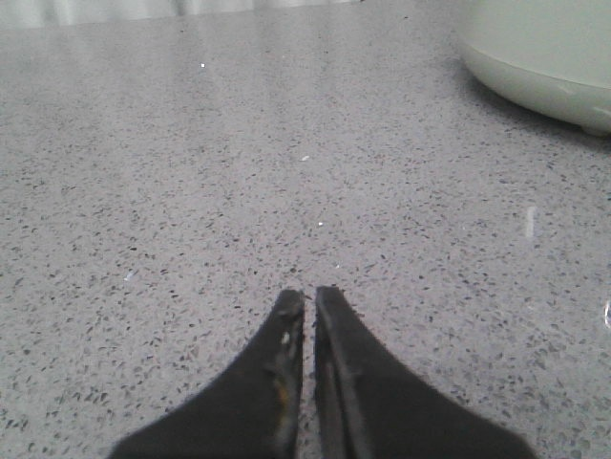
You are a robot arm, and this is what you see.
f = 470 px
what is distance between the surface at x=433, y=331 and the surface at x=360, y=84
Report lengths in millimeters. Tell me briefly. Roughly 245 millimeters.
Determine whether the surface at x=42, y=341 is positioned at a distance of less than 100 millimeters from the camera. no
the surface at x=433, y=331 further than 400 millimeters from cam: no
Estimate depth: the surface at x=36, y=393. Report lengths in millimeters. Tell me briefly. 158 millimeters, roughly.
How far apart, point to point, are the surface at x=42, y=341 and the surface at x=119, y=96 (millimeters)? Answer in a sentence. The distance is about 255 millimeters.
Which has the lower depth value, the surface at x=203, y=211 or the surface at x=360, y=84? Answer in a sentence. The surface at x=203, y=211 is closest.
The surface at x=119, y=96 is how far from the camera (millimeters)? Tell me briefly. 381 millimeters from the camera.
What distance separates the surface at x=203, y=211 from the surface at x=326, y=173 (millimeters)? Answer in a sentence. The distance is about 71 millimeters.
